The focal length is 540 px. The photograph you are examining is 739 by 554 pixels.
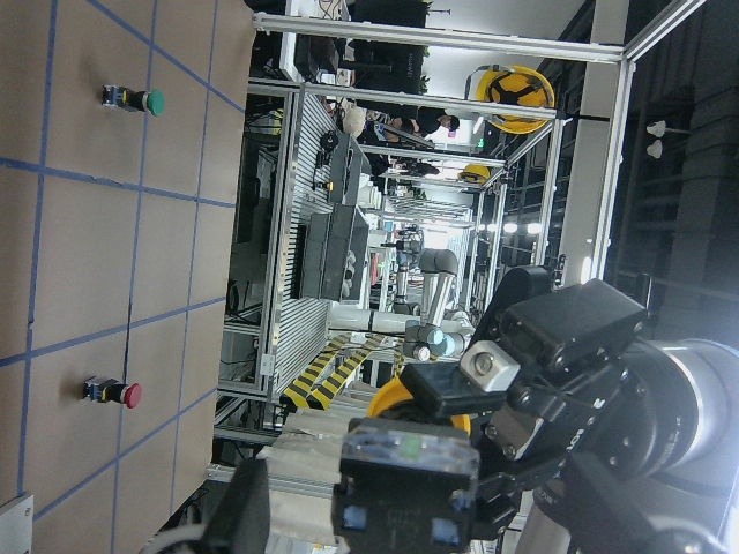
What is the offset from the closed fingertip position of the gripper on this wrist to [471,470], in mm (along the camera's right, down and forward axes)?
(26, 16, 47)

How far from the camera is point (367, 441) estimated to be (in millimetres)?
214

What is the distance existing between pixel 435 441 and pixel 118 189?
79.2 cm

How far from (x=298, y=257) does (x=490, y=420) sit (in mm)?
1998

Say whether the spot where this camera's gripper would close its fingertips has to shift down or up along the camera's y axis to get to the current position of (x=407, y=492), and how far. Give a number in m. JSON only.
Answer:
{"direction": "down", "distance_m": 0.025}

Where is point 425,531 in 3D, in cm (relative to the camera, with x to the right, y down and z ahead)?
(2.0, 9.8, 20.8)

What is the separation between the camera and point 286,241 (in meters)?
1.988

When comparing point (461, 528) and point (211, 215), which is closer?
point (461, 528)

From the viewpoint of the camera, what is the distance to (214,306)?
4.362ft

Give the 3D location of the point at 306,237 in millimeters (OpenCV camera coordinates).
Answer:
(-276, -176, 2234)

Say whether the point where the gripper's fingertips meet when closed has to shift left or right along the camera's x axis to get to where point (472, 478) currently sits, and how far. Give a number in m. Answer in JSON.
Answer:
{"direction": "right", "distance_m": 0.026}

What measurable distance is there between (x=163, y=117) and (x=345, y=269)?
136.4cm

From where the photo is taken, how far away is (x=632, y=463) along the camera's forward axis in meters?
0.270

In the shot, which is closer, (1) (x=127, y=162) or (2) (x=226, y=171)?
(1) (x=127, y=162)

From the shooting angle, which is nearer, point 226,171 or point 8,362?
point 8,362

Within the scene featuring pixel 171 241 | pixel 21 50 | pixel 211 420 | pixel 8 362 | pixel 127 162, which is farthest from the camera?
pixel 211 420

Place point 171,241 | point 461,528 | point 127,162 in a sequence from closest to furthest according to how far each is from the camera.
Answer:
point 461,528 → point 127,162 → point 171,241

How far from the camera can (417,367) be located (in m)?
0.209

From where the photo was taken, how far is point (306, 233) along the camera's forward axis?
224.1 cm

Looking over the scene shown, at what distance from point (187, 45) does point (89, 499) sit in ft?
2.705

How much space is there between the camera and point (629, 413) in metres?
0.270

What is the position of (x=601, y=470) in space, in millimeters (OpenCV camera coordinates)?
(58, 49, 136)

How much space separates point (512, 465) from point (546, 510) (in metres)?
0.255

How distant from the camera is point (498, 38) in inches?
56.29

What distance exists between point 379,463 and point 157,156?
0.893m

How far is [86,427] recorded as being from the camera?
0.843 m

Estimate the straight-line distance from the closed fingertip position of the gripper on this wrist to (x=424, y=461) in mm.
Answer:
51
